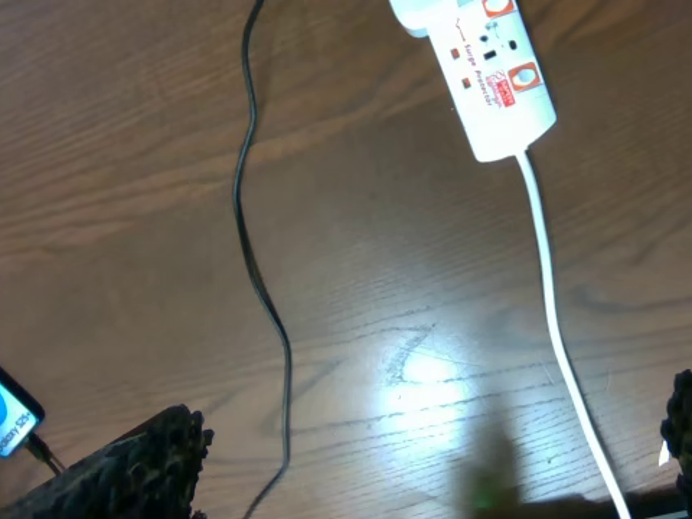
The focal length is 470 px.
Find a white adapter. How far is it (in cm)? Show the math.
Location: (472, 28)
Opposite edges: (448, 80), (527, 36)
Size in the image = √((527 − 448)² + (80 − 36)²) = 90 px
Real size ≈ 6.3 cm
Depth = focal length × real size ÷ size in the image = 470 × 6.3 ÷ 90 = 32.9 cm
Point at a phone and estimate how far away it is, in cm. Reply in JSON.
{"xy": [2, 411], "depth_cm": 47.4}
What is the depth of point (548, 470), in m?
0.416
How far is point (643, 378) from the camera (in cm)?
38.6
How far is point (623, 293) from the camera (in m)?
0.375
